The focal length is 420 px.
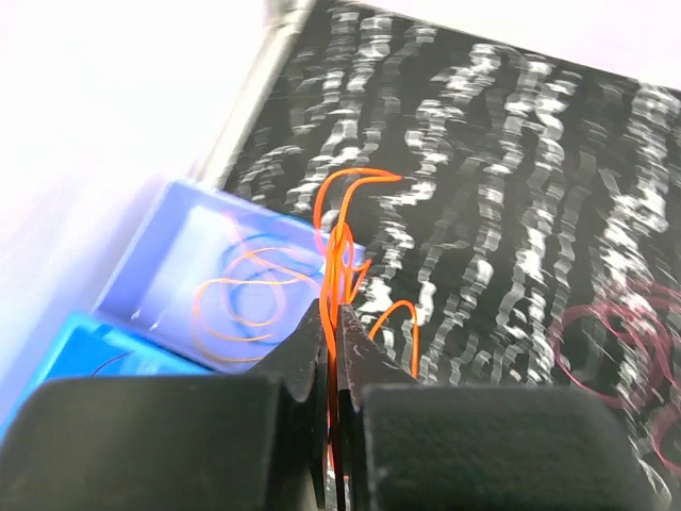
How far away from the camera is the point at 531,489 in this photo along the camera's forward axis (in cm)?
3.2

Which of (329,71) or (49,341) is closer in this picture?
(49,341)

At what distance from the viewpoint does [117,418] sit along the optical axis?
0.04 meters

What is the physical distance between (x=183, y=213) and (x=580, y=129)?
0.53 meters

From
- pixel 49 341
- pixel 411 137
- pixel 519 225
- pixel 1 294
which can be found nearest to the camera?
pixel 1 294

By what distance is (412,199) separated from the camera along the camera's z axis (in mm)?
523

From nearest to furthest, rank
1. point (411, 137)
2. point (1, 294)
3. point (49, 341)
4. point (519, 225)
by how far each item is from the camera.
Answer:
point (1, 294)
point (49, 341)
point (519, 225)
point (411, 137)

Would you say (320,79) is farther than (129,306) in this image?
Yes

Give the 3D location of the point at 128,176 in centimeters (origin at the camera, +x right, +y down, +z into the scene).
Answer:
(-23.6, -9.2, 45.5)

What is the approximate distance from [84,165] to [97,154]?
0.056 feet

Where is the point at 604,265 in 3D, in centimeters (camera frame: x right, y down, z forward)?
(31.7, 0.7, 49.6)

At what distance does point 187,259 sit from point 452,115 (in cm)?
39.2

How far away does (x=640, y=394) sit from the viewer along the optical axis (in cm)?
45.3

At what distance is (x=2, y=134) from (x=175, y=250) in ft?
0.71

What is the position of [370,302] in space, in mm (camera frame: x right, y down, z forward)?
(34, 51, 486)

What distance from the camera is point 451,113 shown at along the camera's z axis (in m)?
0.56

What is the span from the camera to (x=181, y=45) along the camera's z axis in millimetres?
465

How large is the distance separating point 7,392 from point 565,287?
23.66 inches

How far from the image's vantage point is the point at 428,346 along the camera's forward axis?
471 mm

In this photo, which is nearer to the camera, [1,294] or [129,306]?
[1,294]

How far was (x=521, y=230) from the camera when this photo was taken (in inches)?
20.07

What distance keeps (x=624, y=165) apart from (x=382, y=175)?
31.5 centimetres

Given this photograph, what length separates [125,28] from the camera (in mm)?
382
